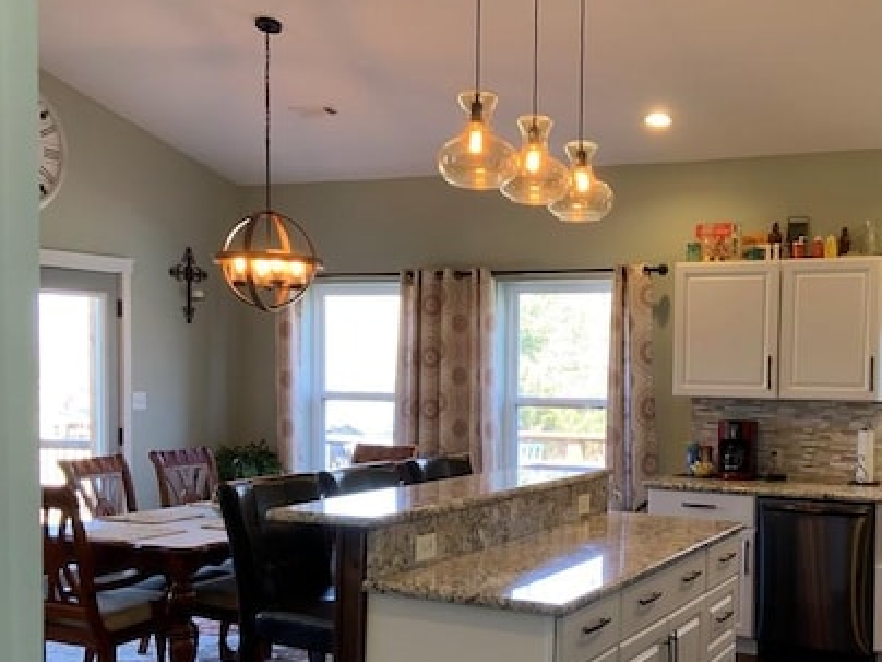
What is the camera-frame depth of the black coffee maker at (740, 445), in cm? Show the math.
Opposite edges: (737, 419), (737, 478)
Actual size across the view ~ 32.2 cm
Apparent size = 478 - 419 = 59 px
Focal length ~ 1050 px
Distance from the camera = focal length * actual size / apparent size = 1050 * 32.2 / 59 = 573.1 cm
